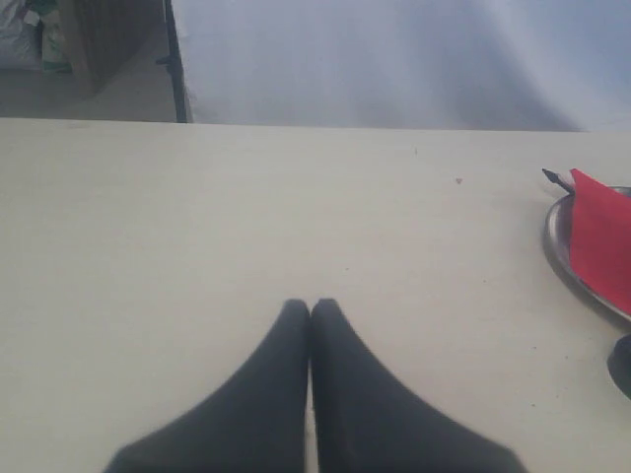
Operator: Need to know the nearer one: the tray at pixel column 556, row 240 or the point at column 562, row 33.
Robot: tray at pixel column 556, row 240
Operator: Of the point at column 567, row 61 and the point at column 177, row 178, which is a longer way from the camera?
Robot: point at column 567, row 61
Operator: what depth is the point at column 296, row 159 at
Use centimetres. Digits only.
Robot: 59.0
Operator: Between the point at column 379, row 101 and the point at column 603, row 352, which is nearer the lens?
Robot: point at column 603, row 352
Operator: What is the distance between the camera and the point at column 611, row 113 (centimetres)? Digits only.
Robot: 78.3
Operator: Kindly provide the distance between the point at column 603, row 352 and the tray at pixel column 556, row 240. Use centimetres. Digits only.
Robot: 11.9
